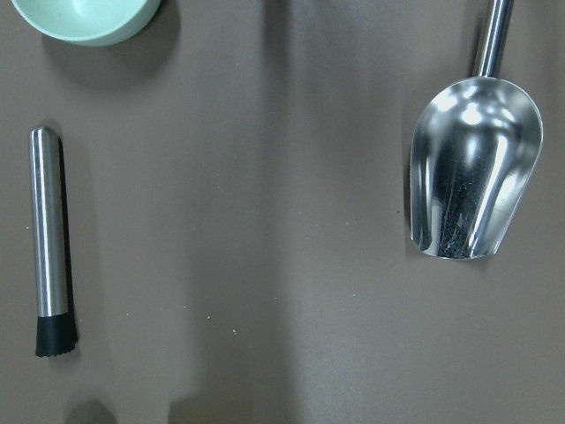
the depth at the surface at (292, 310)? Roughly is fine. Don't use digits. Answer: three hundred sixty-seven millimetres
Give the depth of the surface at (145, 306) relative to the camera. Roughly is fine. Don't use digits. Answer: three hundred seventy-nine millimetres
Compute the depth of the surface at (401, 321) in camera coordinates. Roughly is fine. Don't use digits. Answer: three hundred fifty-eight millimetres
Compute the norm of the vector from the surface at (477, 30) to the surface at (109, 349). Roughly is fine. Don't use digits. Answer: four hundred thirty-seven millimetres
How far from the camera would you say the surface at (230, 297) is? Roughly is fine. Don't use digits. Answer: three hundred seventy-two millimetres
